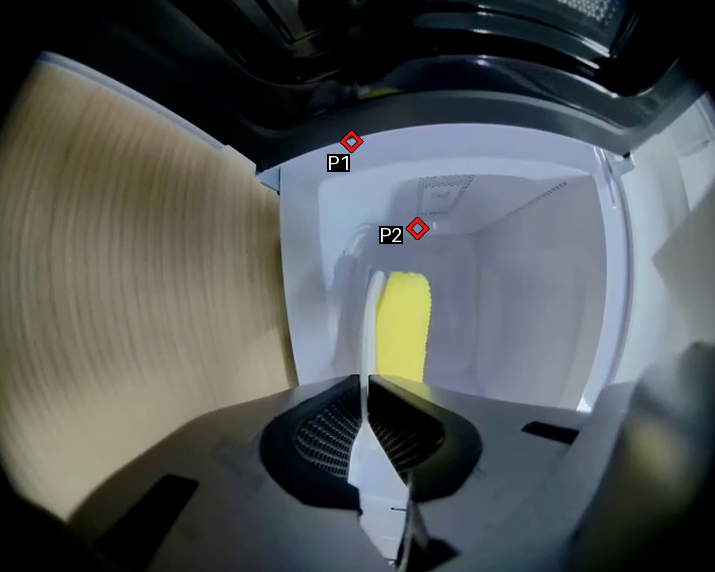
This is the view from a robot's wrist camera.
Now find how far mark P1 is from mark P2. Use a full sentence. A straight line from mark P2 to mark P1 would be 219 millimetres long.
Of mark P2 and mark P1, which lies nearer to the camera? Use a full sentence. Between mark P2 and mark P1, the one that comes first in depth is mark P1.
